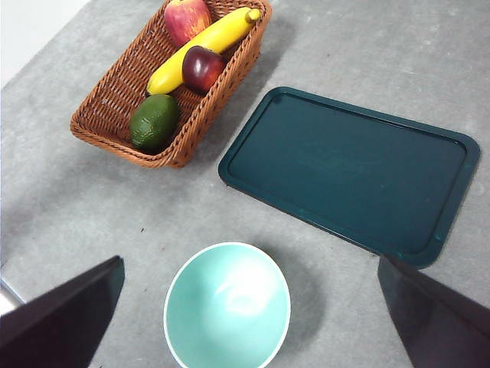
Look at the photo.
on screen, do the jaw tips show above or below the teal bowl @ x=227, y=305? Above.
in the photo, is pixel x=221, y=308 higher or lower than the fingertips Lower.
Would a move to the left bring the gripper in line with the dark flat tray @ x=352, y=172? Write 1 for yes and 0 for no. 0
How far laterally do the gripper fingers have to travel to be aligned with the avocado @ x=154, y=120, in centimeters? 12.5 cm left.
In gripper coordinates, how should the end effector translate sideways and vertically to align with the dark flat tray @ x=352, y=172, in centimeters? 11.7 cm right, then 6.1 cm down.
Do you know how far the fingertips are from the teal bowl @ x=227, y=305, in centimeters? 26.8 cm.
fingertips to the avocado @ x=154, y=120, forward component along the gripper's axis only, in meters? 0.341 m.
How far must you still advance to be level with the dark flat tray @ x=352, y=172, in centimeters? 27.2 cm.
